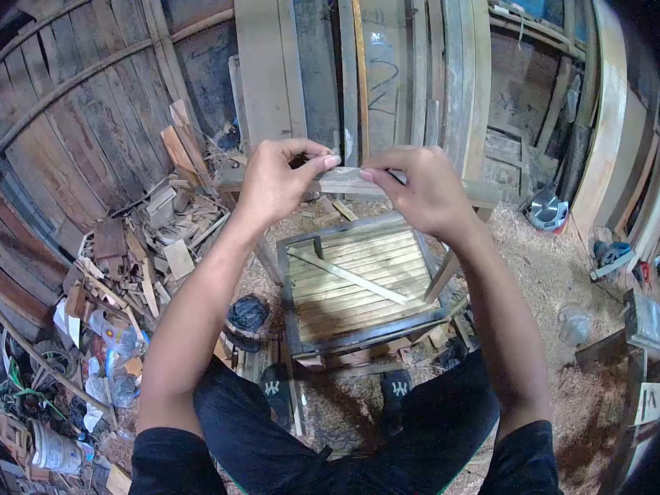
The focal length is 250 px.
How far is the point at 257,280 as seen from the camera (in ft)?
3.556

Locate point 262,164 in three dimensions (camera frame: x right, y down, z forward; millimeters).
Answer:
(-68, -86, 246)

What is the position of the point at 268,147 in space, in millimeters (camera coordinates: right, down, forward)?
(-63, -105, 245)

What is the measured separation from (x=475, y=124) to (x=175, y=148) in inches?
66.65

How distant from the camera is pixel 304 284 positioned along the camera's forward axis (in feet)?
2.112

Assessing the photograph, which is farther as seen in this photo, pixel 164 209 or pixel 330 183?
pixel 164 209

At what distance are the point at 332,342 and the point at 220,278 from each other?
14.75 inches

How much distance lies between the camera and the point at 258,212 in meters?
0.252

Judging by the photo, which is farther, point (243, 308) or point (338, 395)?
point (243, 308)

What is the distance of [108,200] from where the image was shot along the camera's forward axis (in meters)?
1.139

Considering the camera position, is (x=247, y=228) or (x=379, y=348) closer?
(x=247, y=228)

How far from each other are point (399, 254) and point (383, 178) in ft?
1.377

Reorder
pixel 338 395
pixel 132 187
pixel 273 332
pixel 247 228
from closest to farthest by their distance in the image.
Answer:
pixel 247 228
pixel 338 395
pixel 273 332
pixel 132 187

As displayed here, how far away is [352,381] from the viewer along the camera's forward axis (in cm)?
76.9

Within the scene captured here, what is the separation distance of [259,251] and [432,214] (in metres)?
0.354

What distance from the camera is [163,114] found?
127.5 centimetres

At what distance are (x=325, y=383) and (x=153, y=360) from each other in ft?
2.255

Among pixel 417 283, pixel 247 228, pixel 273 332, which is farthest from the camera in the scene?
pixel 273 332

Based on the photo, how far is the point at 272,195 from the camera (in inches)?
9.92

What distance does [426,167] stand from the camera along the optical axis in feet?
0.713

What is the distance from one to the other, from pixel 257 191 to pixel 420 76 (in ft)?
3.356

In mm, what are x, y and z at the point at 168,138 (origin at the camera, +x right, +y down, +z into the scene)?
(-1011, -713, 1266)

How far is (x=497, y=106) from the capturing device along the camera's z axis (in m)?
1.111
